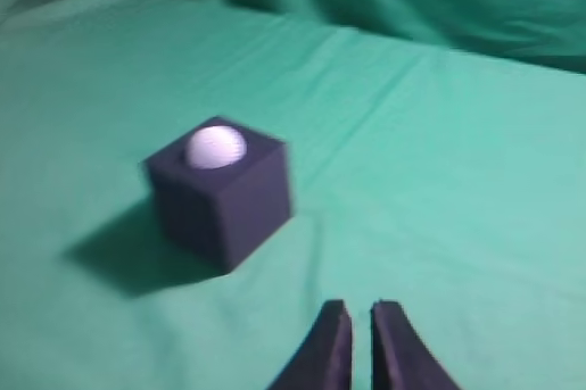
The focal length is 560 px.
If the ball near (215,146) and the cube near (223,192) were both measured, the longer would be the cube.
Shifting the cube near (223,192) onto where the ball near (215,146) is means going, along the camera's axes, 1.0 cm to the left, 3.5 cm up and 1.8 cm forward.
